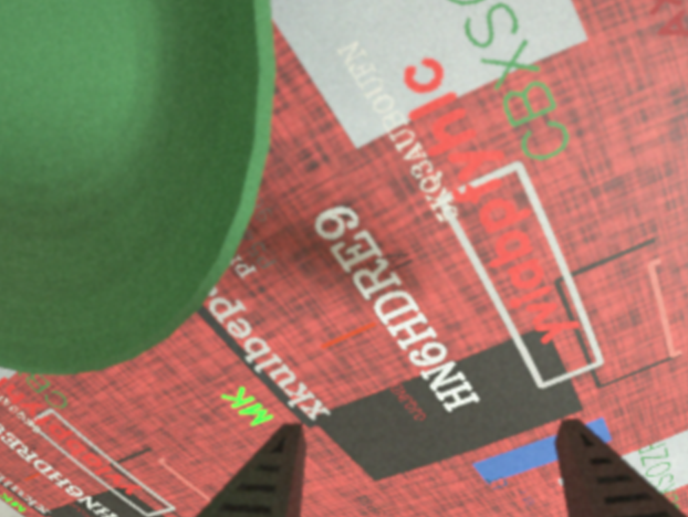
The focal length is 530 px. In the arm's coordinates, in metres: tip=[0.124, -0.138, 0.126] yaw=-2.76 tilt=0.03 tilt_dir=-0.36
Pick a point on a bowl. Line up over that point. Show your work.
Bowl: pixel (46, 163)
Spot straight below the gripper: (427, 316)
Error right in the image ≈ -0.116 m
Error up in the image ≈ 0.060 m
Image right, in the arm's axes = (cos(yaw), sin(yaw)) = (cos(-2.76), sin(-2.76)) = (-0.928, -0.372)
Image up, in the arm's axes = (-sin(yaw), cos(yaw)) = (0.372, -0.928)
Move = error right × image right + error up × image up = -0.116 × (-0.928, -0.372) + 0.060 × (0.372, -0.928) = (0.130, -0.013) m
Goal = tip + move = (0.124, -0.138) + (0.130, -0.013) = (0.254, -0.151) m
Length of the move = √(0.130² + (-0.013)²) = 0.131 m
Lined up to begin with (within 0.02 m)? 0.131 ≥ 0.02, so no
